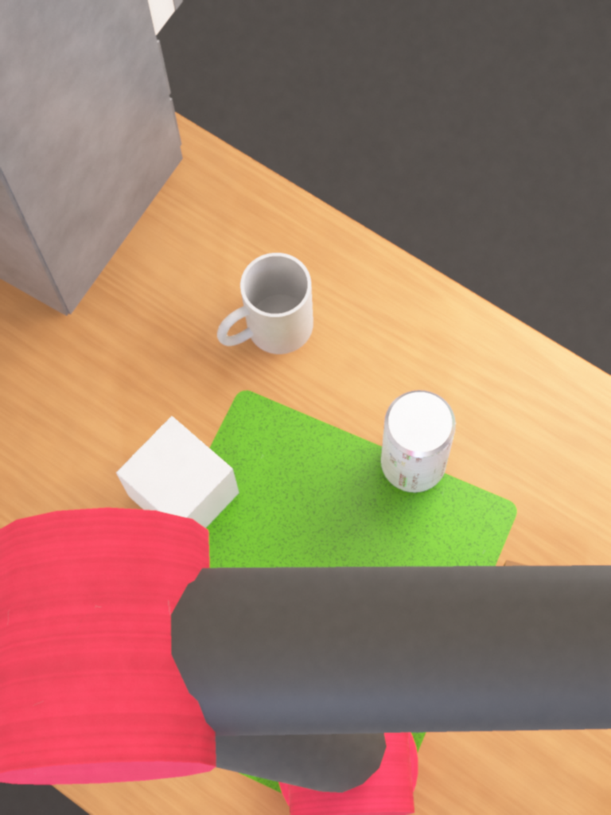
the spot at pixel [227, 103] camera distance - 7.3 feet
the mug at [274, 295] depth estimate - 4.6 feet
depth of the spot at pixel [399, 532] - 4.3 feet
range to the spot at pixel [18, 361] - 4.5 feet
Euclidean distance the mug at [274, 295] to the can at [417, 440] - 0.9 feet
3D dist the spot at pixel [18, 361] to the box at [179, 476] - 0.8 feet
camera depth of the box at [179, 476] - 4.1 feet
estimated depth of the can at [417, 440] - 4.0 feet
